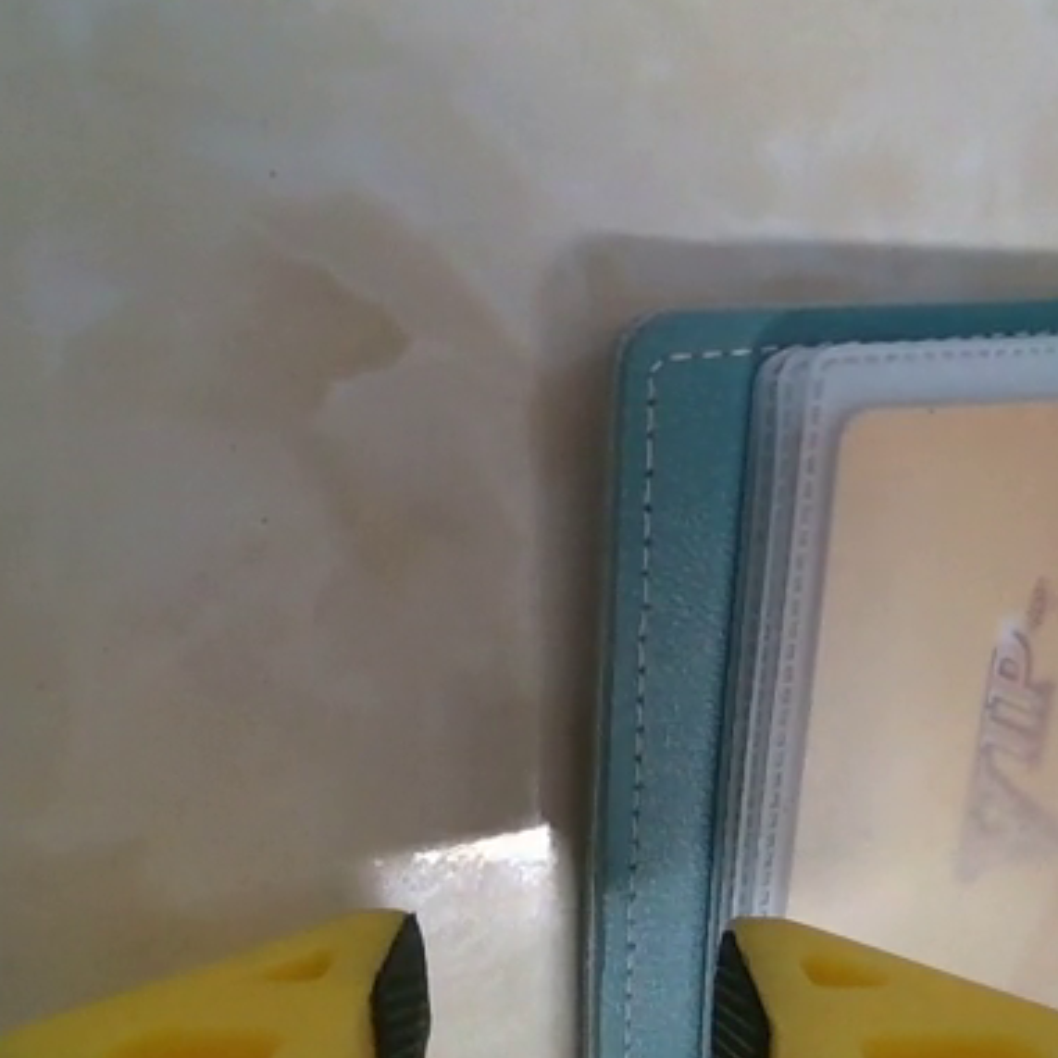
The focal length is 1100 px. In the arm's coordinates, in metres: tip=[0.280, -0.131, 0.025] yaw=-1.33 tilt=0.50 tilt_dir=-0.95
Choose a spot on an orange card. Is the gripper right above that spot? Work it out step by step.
Orange card: pixel (998, 698)
Going straight down, the gripper lands at: (499, 876)
Error right in the image ≈ 0.055 m
Error up in the image ≈ 0.012 m
Image right, in the arm's axes = (cos(yaw), sin(yaw)) = (cos(-1.33), sin(-1.33)) = (0.238, -0.971)
Image up, in the arm's axes = (-sin(yaw), cos(yaw)) = (0.971, 0.238)
Move = error right × image right + error up × image up = 0.055 × (0.238, -0.971) + 0.012 × (0.971, 0.238) = (0.025, -0.051) m
Goal = tip + move = (0.280, -0.131) + (0.025, -0.051) = (0.305, -0.182) m
Distance to move = √(0.025² + (-0.051)²) = 0.057 m
Lined up (within 0.02 m)? 0.057 ≥ 0.02, so no
